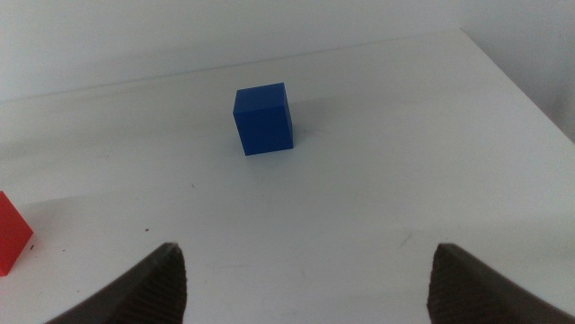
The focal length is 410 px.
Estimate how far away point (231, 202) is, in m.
0.366
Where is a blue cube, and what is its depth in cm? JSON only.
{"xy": [265, 119], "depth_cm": 39.8}
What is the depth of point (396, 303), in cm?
25.5
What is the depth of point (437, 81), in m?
0.483
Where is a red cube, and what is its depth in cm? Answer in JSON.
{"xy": [11, 235], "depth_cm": 34.9}
